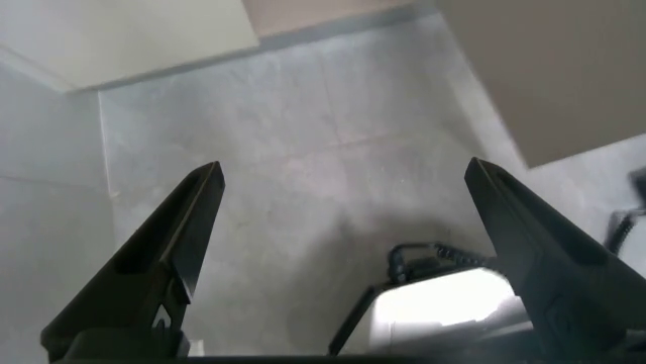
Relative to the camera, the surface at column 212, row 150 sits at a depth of 78.4 centimeters.
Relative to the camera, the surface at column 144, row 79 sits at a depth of 78.9 centimeters.
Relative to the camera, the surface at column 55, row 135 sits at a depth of 64.1 centimeters.
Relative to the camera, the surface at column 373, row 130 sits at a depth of 76.7 centimeters.
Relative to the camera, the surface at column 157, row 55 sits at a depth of 65.5 centimeters.
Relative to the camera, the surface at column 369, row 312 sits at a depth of 48.4 centimeters.
